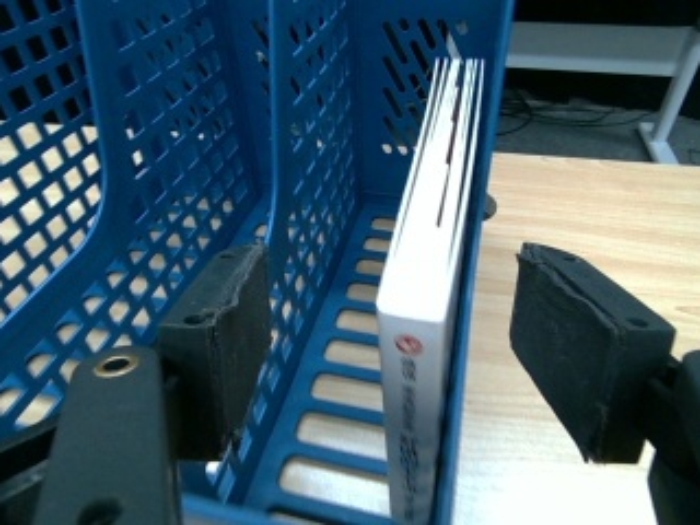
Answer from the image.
**Question:** What depth does the camera see the spot at <217, 204> at? In cm, please. No need to be exact.
**Answer:** About 31 cm from the camera.

**Question:** Find a white book. Give the pixel, then the depth in cm.
**Answer:** <432, 285>, 11 cm

**Question:** I need to know if the spot at <543, 267> is closer than 4 cm to the camera. True or false?
**Answer:** false

